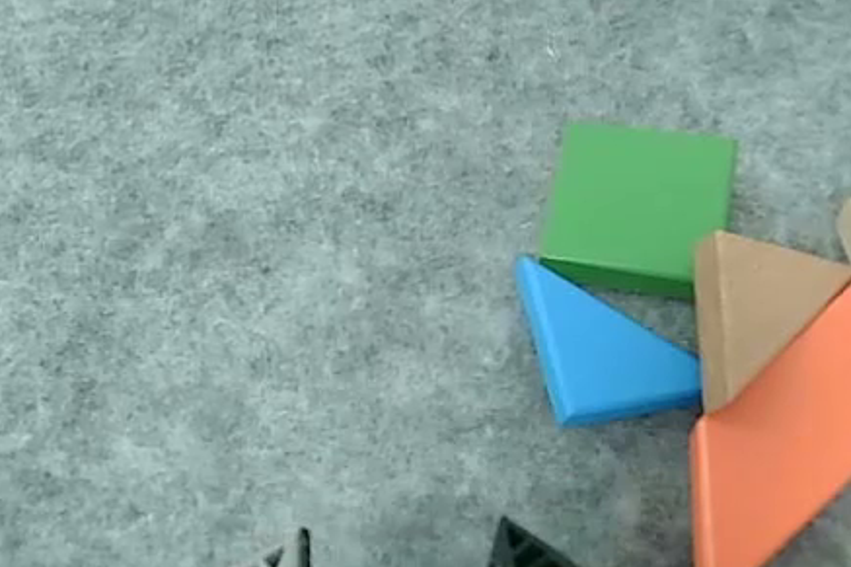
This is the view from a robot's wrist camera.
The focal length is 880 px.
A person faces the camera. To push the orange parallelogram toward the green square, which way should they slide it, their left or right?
right

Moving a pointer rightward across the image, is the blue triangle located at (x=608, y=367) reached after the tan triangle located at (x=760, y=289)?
no

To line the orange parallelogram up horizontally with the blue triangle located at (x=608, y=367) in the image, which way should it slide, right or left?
left

